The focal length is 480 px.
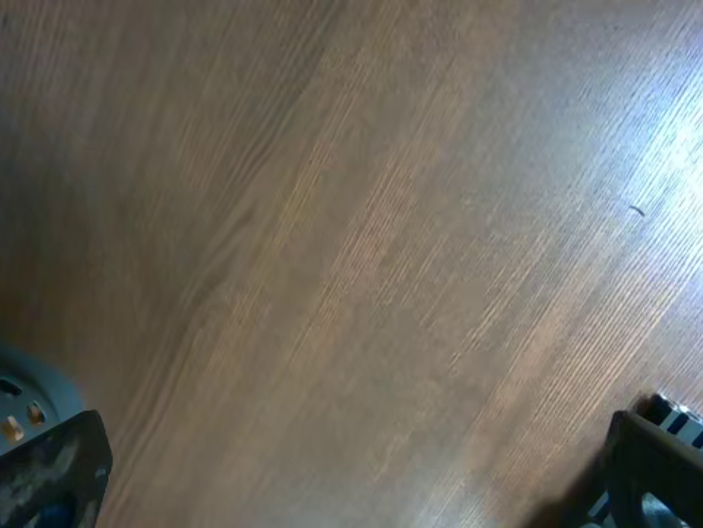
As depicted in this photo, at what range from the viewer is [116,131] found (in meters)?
0.346

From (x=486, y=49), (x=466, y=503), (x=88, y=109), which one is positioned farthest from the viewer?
(x=466, y=503)

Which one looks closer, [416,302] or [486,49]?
[486,49]

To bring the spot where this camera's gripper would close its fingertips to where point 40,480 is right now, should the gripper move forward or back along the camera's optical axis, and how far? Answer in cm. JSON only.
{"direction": "back", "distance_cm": 2.2}

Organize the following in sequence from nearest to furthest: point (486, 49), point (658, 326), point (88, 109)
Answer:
point (486, 49), point (658, 326), point (88, 109)

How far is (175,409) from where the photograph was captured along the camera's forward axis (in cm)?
39.8

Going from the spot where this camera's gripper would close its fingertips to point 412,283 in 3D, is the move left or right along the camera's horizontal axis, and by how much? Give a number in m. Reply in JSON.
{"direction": "right", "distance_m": 0.042}

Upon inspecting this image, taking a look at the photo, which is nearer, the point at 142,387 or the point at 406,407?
the point at 406,407

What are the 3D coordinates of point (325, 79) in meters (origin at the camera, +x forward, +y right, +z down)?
(0.316, -0.017, -0.122)

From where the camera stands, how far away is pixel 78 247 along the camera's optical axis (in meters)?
0.374

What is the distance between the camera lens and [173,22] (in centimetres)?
32.1

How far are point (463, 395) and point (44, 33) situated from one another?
0.400 m

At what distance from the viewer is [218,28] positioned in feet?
1.043

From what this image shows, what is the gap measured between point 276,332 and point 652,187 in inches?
11.03

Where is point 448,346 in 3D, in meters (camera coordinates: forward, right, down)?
(0.348, 0.072, 0.061)

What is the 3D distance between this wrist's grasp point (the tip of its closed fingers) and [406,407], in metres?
0.284

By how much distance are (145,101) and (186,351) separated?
0.190m

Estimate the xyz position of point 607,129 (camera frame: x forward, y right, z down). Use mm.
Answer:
(297, 163, -85)

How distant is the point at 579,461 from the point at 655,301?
0.441 feet

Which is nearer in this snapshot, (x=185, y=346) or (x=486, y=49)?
(x=486, y=49)

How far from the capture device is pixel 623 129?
296mm

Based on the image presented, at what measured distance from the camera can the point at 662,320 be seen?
0.321 meters

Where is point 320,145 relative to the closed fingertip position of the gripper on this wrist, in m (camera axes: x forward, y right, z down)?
(0.232, -0.023, -0.115)

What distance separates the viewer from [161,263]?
1.202 ft

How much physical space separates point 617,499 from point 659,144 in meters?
0.285

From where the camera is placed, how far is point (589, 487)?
359mm

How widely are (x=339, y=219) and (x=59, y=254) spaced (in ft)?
0.745
